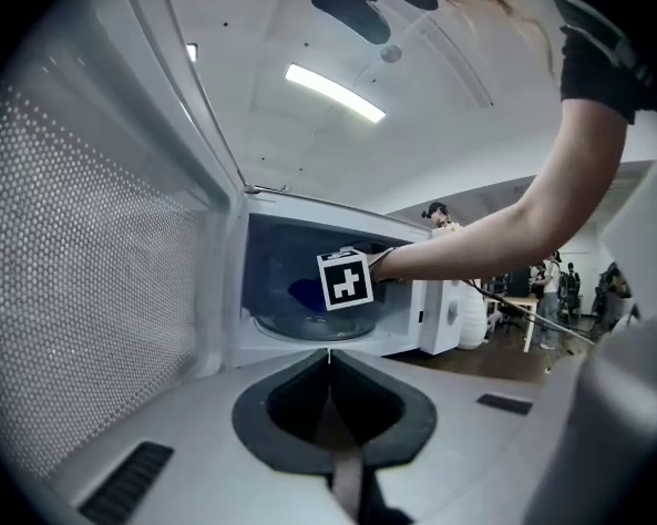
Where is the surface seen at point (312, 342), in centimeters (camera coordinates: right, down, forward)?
(-2.3, 12.1, 23.5)

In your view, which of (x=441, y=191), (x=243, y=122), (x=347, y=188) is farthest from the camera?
(x=347, y=188)

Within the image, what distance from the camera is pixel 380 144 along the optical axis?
306.2 centimetres

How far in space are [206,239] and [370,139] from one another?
13.028ft

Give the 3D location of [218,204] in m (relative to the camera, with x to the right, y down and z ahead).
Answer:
(-0.101, -0.054, 0.134)

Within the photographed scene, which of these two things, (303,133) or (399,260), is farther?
(303,133)

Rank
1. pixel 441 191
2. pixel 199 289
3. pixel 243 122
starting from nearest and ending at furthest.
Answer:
pixel 199 289, pixel 441 191, pixel 243 122

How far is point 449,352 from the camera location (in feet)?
0.975

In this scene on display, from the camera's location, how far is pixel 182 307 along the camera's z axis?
0.099 metres

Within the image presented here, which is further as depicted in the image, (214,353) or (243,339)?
(243,339)

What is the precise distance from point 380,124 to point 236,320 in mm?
3750

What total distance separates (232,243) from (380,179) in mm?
3732

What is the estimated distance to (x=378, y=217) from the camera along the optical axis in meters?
0.265

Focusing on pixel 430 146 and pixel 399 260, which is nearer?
pixel 399 260

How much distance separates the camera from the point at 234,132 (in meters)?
2.836

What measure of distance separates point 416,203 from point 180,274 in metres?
3.125

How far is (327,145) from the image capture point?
3.360 metres

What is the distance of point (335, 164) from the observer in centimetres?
401.2

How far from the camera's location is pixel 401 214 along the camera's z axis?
3.028m

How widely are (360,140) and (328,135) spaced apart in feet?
2.238

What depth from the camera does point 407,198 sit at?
2.740 meters

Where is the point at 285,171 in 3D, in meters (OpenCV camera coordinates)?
(-1.232, -2.624, 4.387)

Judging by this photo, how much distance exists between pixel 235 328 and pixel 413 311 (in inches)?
11.70
